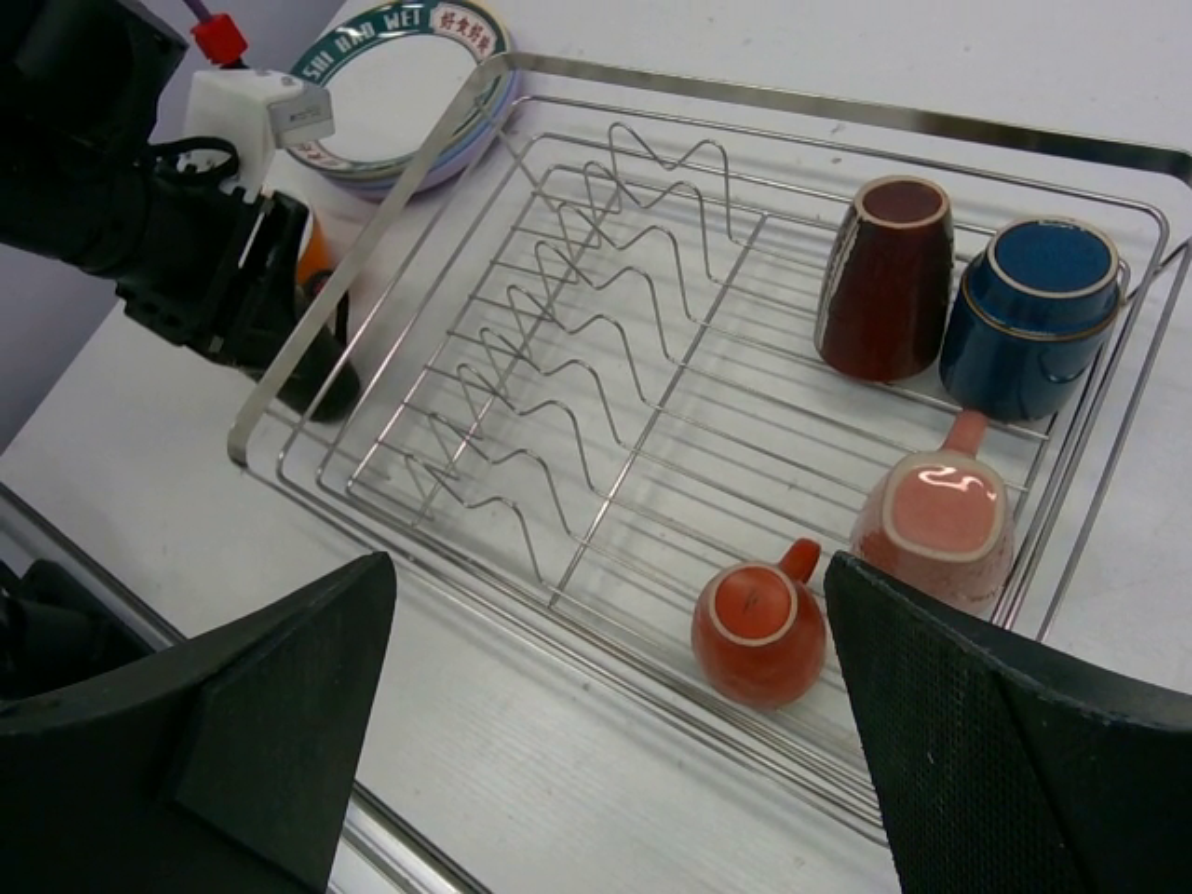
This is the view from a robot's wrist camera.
### Is the breadth of the maroon mug at (887, 278) smaller than 10cm? Write 1 for yes and 0 for no.
1

### real length of the maroon mug at (887, 278), in centimeters? No need to be exact.
10cm.

### Find the depth of the maroon mug at (887, 278). Report lengths in centimeters. No need to be exact.
34cm.

### If I'm looking through this camera, how far away is the pink mug at (934, 526), in centimeters? No need to be exact.
27cm.

